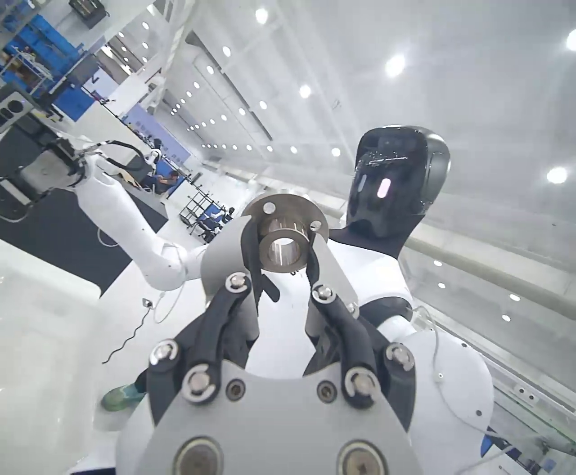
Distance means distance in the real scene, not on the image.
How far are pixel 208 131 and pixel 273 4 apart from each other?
480.4cm

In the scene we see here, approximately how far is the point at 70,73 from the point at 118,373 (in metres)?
5.59

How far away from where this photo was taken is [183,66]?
6410mm

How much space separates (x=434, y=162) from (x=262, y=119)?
6943 millimetres

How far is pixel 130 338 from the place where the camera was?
151.6cm

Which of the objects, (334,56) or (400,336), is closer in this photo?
(400,336)

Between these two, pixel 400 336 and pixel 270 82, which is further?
pixel 270 82

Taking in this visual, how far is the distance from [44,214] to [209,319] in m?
1.34

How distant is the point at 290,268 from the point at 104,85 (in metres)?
8.08

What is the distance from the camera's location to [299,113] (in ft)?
17.19

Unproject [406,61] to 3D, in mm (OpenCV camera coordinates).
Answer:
(1910, -2694, 3053)

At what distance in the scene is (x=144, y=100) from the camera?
21.013ft

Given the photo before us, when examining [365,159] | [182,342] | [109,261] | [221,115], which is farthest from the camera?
[221,115]

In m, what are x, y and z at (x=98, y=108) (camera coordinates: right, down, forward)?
(-0.831, -0.602, 0.922)

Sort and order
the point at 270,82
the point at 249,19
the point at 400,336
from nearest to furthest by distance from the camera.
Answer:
the point at 400,336 < the point at 249,19 < the point at 270,82

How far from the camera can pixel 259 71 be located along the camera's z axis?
16.295 ft

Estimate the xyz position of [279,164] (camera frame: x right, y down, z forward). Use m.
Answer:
(-0.027, -2.692, 7.680)

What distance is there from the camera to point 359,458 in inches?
1.76

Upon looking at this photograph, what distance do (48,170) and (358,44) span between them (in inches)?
179.48

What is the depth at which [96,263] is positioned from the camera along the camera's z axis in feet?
3.60

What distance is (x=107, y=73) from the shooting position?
5.38 m

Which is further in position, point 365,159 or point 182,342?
point 365,159

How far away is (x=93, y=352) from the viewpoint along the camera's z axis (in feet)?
1.47
